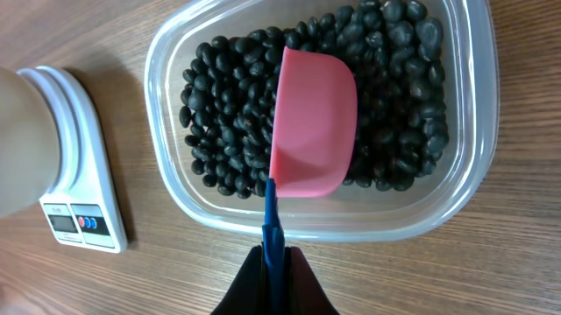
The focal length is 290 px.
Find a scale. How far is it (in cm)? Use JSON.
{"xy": [79, 202], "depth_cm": 32.8}
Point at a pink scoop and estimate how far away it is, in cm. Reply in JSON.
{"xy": [314, 127], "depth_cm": 12.3}
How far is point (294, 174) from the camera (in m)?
0.126
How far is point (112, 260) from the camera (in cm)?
35.7
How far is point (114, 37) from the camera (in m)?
0.277
